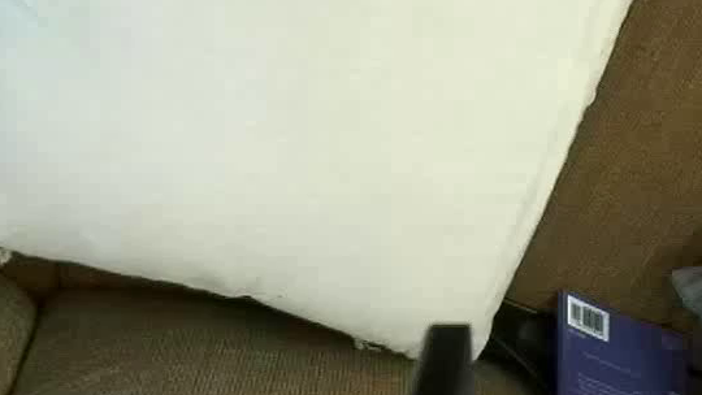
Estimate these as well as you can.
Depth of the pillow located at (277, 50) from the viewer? about 0.648 meters
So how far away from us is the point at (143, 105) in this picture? about 0.655 meters
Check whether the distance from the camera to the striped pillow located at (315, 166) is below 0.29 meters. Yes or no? striped pillow not found
